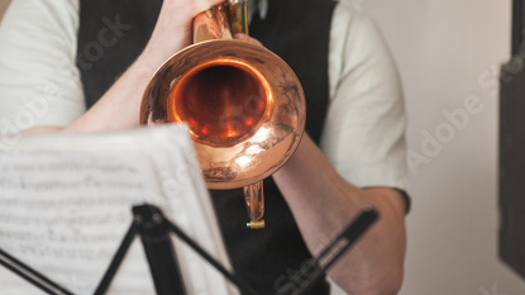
1. Determine whether the shirt sleeve near (364, 105) or the brass instrument is closer to the camera.
the brass instrument
